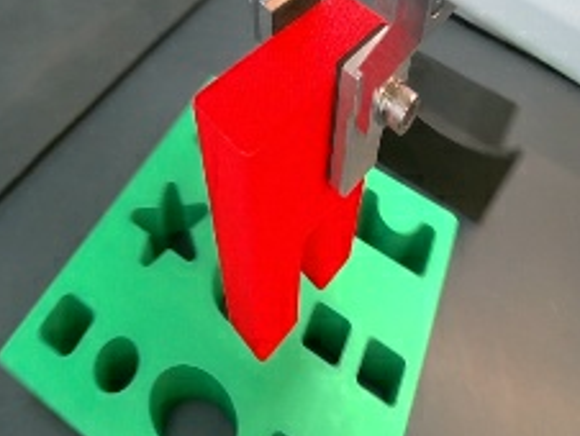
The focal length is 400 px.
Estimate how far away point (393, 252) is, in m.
0.321
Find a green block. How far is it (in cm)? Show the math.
Position in the image: (132, 332)
Edges: (53, 283), (414, 393)
Span in pixels = √((414 - 53)² + (393 - 283)²) = 377 px
Actual span ≈ 23.8 cm
Depth = focal length · actual span / span in pixels = 400 · 23.8 / 377 = 25.3 cm
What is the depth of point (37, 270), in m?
0.318
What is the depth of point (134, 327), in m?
0.253
